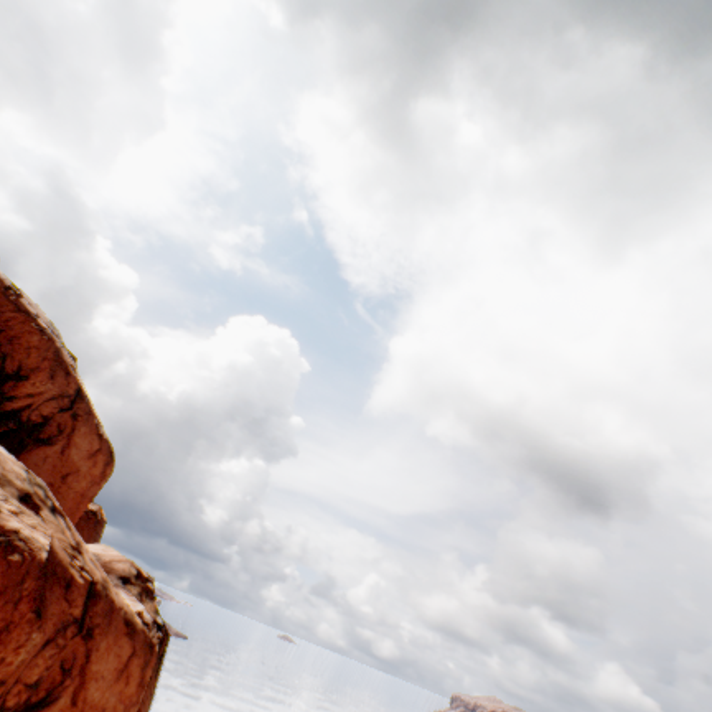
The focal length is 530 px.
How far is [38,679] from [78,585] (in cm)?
251

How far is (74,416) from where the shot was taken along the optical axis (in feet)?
99.3

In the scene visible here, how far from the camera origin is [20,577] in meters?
12.6

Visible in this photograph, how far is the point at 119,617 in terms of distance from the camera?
19.2 m

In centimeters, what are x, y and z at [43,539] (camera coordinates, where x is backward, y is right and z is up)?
(-1421, -850, -511)

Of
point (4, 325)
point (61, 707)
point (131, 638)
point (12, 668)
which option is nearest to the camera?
point (12, 668)

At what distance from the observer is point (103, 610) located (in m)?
18.1

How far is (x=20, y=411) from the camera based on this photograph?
81.9ft

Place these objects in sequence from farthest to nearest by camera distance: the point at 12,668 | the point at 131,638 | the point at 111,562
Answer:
the point at 111,562, the point at 131,638, the point at 12,668

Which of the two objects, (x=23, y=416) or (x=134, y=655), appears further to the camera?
(x=23, y=416)

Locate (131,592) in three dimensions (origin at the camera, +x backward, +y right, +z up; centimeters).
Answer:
(-3134, -1359, -1455)

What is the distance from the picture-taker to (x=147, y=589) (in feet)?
108

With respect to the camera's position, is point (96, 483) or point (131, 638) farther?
point (96, 483)

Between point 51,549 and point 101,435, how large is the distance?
1949 centimetres

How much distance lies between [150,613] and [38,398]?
15.4 m

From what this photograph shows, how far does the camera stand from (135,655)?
20.3 m

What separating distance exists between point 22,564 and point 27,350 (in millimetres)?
14959

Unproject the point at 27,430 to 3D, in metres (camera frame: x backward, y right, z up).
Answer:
(-27.47, -17.05, -4.08)

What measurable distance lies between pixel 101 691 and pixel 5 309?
16967 mm

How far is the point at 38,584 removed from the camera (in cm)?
1325

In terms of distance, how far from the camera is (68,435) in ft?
98.4

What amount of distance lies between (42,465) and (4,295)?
956cm

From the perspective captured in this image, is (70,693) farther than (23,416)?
No
